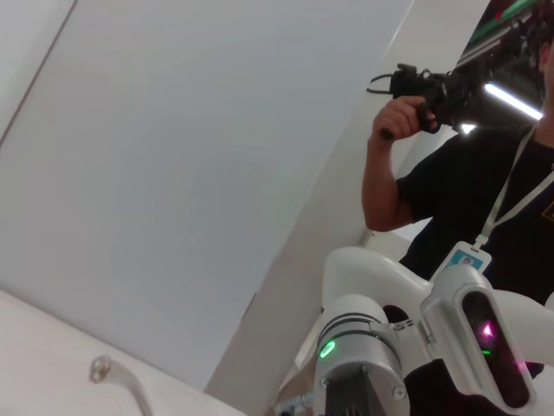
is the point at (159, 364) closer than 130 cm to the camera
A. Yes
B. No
A
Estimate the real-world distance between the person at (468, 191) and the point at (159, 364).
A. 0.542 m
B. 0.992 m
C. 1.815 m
A
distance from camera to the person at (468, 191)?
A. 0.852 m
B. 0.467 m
A
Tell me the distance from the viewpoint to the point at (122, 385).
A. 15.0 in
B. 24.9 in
B
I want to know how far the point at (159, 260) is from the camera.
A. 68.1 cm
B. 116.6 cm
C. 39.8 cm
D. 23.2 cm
A
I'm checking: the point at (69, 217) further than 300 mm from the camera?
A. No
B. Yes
B
